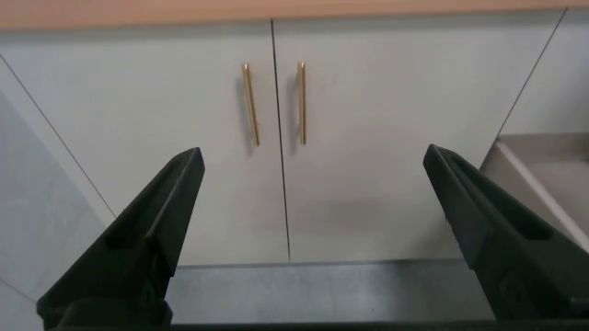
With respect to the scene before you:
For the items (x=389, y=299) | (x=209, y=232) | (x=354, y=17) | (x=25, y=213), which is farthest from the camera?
(x=389, y=299)

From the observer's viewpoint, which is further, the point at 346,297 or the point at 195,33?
the point at 346,297

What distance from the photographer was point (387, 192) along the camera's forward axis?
2.054 ft

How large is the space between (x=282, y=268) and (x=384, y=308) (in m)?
0.296

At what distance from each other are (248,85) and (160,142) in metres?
0.196

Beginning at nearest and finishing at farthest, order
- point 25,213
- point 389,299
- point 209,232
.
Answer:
point 25,213, point 209,232, point 389,299

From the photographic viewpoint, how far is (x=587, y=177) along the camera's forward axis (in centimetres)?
61.5

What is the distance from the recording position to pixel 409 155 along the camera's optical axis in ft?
1.821

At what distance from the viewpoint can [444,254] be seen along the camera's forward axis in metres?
0.802

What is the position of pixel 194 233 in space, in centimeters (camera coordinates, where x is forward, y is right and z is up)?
(69.1, -22.6, -14.8)

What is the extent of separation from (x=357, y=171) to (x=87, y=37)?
1.533 ft

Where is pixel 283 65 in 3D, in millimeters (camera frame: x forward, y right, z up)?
(423, -13, 144)

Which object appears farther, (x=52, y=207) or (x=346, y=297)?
(x=346, y=297)

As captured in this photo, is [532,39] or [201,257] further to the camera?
[201,257]

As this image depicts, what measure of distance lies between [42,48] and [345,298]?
81.9 cm

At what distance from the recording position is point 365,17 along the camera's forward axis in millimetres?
381

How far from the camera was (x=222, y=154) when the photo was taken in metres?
0.535

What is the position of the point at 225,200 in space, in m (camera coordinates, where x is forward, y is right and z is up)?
(0.621, -0.138, -0.066)

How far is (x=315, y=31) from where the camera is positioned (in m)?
0.391

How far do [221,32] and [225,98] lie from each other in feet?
0.323

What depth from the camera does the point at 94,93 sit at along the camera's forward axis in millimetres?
442

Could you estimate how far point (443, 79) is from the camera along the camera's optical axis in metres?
0.447

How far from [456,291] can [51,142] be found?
996 millimetres
